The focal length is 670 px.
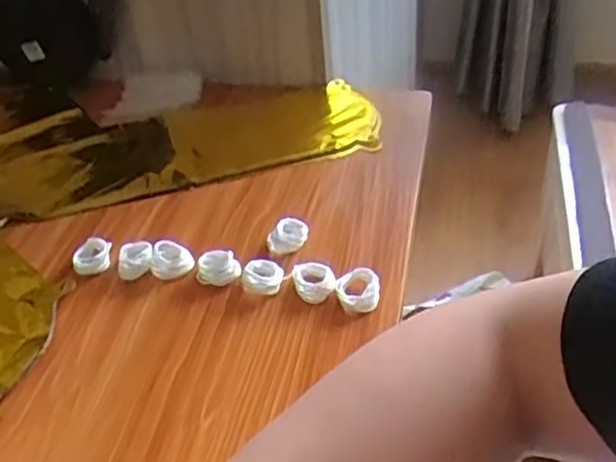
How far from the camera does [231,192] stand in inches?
21.19

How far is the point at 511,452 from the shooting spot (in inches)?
13.18

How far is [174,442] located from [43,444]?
77 millimetres

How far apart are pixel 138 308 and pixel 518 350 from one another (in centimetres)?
25.5

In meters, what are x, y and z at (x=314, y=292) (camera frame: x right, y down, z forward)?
(0.004, 0.042, 0.455)

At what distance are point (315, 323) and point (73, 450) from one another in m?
0.163

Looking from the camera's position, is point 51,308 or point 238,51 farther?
point 238,51

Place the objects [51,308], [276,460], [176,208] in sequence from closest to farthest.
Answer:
[276,460], [51,308], [176,208]

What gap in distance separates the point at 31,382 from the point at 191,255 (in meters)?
0.136

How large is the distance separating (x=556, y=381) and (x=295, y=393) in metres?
0.151

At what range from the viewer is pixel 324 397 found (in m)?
0.328

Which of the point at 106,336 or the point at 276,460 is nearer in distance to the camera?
the point at 276,460

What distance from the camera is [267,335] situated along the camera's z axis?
0.433 meters

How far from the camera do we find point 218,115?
0.661 metres

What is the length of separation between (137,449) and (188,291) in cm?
12.2

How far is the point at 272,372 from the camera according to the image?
1.356ft

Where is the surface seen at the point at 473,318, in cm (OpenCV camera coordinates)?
(8.3, 4.4, 33.7)

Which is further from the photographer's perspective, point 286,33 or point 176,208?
point 286,33

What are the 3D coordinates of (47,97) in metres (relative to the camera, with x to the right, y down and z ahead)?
(-0.269, -0.138, 0.692)

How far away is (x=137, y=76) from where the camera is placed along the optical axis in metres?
0.687

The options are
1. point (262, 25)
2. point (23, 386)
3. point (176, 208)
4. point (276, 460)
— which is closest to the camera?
point (276, 460)

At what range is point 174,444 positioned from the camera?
37.6cm

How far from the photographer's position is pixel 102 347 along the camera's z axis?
1.419ft
